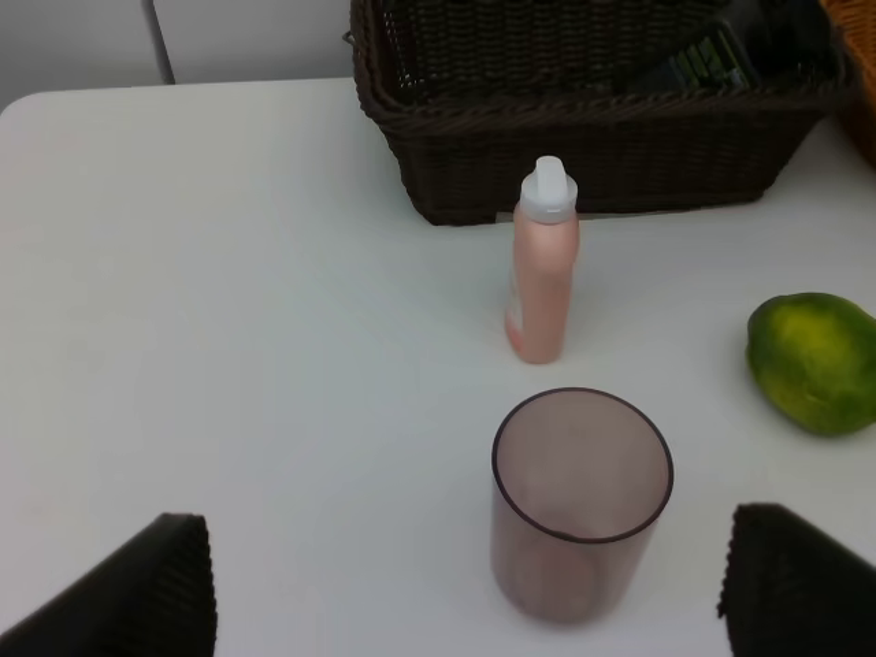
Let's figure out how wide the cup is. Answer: 2.4 inches
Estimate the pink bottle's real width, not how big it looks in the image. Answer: 1.2 inches
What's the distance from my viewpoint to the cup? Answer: 15.3 inches
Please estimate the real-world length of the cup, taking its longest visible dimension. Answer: 4.1 inches
